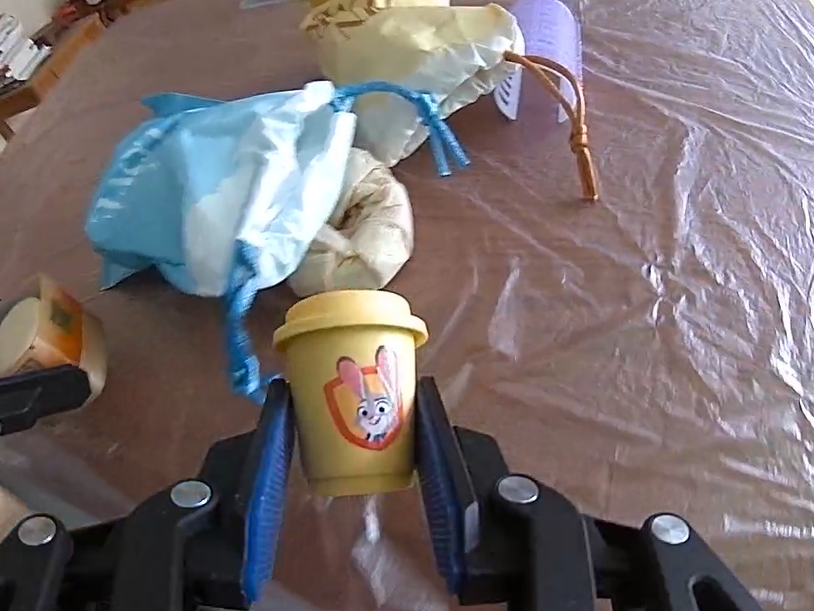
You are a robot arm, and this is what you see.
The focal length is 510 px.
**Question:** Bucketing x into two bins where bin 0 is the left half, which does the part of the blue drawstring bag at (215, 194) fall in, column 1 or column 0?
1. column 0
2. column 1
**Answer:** 1

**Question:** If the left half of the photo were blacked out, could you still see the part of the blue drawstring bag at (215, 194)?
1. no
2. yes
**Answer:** 1

